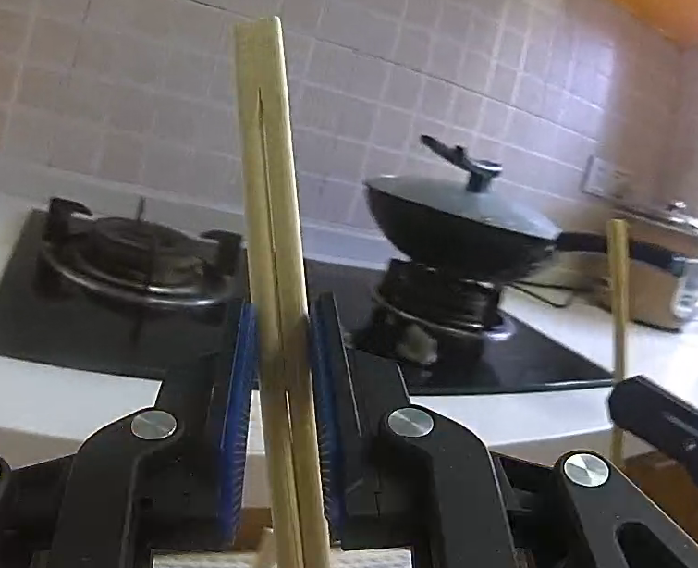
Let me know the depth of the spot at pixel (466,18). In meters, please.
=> That's 0.987 m.
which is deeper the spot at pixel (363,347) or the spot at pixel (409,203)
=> The spot at pixel (409,203) sits farther back.
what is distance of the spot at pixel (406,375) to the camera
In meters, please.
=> It's 0.562 m away.
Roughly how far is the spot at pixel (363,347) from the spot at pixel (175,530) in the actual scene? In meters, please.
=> It comes to 0.534 m.
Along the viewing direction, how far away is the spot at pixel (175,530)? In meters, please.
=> Depth: 0.074 m.
